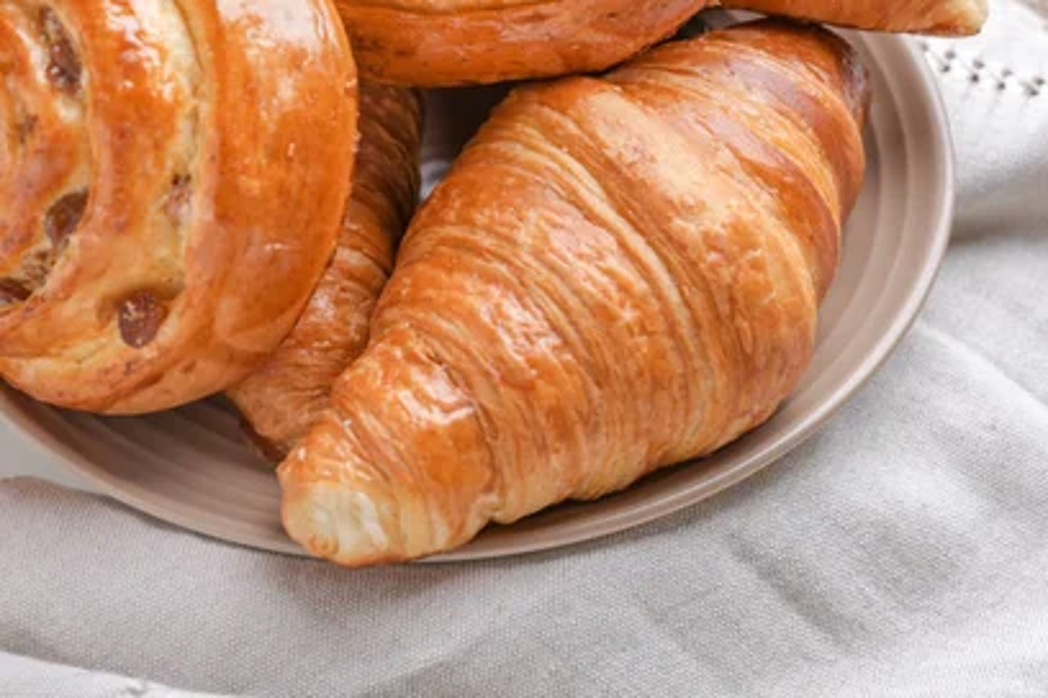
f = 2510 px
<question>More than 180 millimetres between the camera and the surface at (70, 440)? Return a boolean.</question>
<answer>true</answer>
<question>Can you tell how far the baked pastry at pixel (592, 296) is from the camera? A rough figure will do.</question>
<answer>~440 millimetres</answer>
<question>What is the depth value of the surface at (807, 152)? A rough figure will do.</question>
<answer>~471 millimetres</answer>
